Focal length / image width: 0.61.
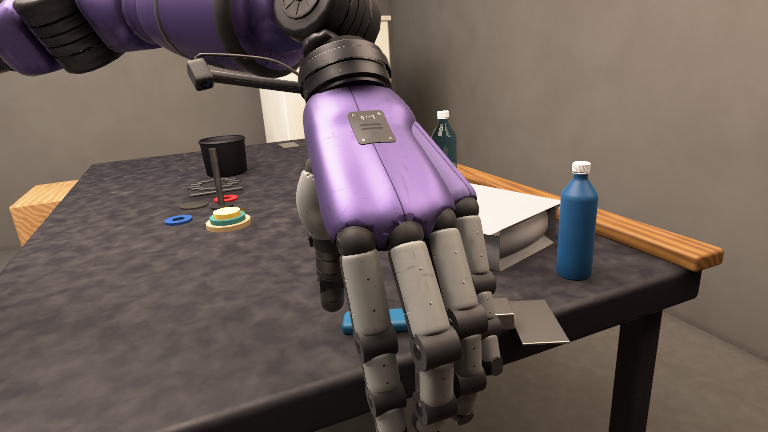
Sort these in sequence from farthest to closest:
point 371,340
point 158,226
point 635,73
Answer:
point 635,73
point 158,226
point 371,340

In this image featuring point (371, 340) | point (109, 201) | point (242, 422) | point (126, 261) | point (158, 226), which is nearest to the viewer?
point (371, 340)

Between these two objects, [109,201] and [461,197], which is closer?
[461,197]

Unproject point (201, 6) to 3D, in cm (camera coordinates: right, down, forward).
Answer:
(-18.9, -21.7, 49.2)

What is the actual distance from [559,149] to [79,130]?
3443mm

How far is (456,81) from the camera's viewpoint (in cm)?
355.0

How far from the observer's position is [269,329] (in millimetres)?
796

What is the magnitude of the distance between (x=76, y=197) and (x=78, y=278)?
872 millimetres

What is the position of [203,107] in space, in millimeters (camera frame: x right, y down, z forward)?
(-1484, -892, 3913)

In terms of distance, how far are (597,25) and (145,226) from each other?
7.177 ft

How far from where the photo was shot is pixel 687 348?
6.489 feet

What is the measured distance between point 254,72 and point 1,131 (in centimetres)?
392.3

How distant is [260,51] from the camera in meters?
0.52

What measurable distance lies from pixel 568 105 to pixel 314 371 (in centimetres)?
234.1

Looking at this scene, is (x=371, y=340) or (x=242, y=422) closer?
(x=371, y=340)

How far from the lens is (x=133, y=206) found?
1.59 metres

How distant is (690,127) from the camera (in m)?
1.98

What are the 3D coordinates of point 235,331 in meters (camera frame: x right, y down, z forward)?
(-0.249, 0.193, 0.797)

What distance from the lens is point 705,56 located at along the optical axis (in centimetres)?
187.6

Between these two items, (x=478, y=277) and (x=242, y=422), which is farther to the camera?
(x=242, y=422)

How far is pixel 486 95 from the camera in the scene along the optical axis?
3.24 m

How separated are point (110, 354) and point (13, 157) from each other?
363.0cm

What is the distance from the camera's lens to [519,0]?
2781 millimetres
